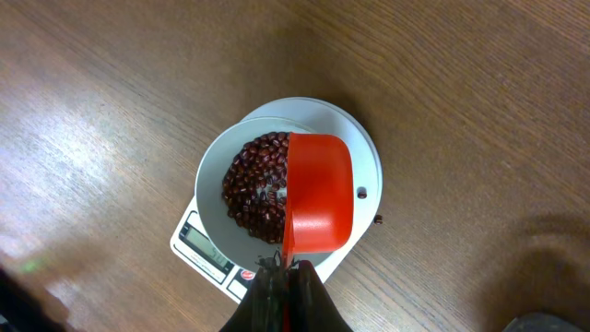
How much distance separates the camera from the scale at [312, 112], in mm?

250 millimetres, roughly.

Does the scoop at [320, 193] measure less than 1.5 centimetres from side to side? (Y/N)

N.

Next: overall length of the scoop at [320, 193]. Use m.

Somewhere around 0.051 metres.

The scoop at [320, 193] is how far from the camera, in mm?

About 120 millimetres.

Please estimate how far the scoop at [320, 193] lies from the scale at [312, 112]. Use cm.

It comes to 14.2 centimetres.

